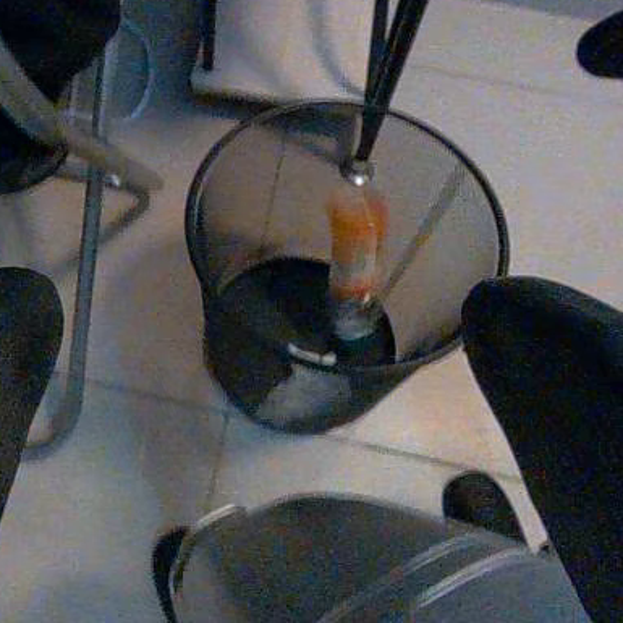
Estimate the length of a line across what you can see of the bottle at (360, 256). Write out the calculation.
Actual span ~ 5.0 cm
Edges: (332, 256), (382, 256)
Apparent span = 382 - 332 = 50 px
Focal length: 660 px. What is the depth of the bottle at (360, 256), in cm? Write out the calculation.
Distance from the camera = focal length * actual span / apparent span = 660 * 5.0 / 50 = 66.0 cm
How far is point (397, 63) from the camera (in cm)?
68.7
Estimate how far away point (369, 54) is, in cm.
81.3
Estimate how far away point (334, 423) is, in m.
0.65
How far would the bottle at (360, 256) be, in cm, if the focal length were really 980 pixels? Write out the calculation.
Distance from the camera = focal length * actual span / apparent span = 980 * 5.0 / 50 = 98.0 cm
